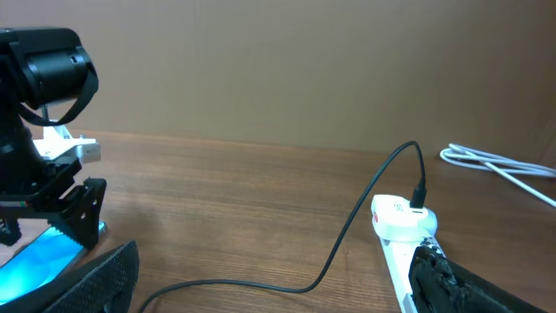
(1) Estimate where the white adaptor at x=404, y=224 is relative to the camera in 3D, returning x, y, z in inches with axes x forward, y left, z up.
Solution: (12.8, -5.9, -3.1)
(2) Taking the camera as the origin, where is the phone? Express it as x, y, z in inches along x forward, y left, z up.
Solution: (12.5, 10.0, -4.4)
